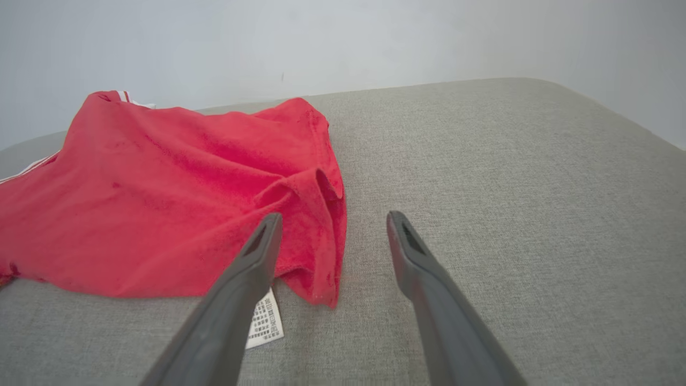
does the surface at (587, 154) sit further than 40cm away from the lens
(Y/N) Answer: N
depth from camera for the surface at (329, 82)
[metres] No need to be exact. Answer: Maybe 0.57m.
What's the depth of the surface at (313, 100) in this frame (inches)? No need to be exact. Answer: Somewhere near 15in.
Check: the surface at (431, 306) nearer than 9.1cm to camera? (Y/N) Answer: Y
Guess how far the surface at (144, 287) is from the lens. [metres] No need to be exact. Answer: Looks like 0.17m.
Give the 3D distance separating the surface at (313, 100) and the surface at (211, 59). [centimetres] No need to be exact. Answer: Just about 33cm.
